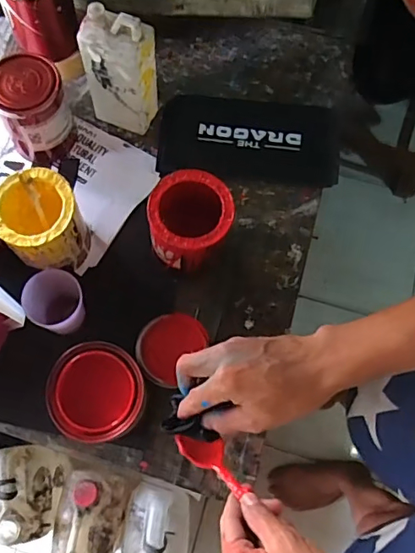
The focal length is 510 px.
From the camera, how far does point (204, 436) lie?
47.2 centimetres

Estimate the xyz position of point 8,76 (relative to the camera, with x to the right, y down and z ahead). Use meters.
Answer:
(-0.294, -0.296, 0.710)

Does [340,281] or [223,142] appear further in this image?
[340,281]

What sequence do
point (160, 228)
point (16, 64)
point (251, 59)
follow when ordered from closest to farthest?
point (160, 228) → point (16, 64) → point (251, 59)

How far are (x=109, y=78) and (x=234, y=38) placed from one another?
308 mm

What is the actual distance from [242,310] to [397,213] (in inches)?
38.17

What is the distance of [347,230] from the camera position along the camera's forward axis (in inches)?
60.31

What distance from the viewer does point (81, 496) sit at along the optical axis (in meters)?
0.948

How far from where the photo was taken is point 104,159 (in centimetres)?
83.1

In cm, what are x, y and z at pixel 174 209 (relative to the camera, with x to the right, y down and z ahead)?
(-5.1, -10.1, 74.1)

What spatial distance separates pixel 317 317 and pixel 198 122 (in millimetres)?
727

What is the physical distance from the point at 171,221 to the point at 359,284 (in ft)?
2.867

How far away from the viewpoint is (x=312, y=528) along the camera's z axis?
123.1cm

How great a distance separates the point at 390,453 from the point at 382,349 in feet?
1.182

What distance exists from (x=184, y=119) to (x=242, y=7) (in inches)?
7.73

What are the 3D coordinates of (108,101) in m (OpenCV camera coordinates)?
(-0.160, -0.281, 0.787)

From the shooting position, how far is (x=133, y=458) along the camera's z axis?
693 mm

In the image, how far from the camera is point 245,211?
81.7 cm

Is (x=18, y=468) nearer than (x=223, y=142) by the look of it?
No

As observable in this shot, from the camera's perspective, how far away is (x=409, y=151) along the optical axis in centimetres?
146.7

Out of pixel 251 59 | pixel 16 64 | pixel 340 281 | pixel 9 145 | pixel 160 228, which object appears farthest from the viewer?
pixel 340 281

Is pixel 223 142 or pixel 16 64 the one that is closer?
pixel 16 64

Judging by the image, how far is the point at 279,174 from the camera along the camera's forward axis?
2.777 ft
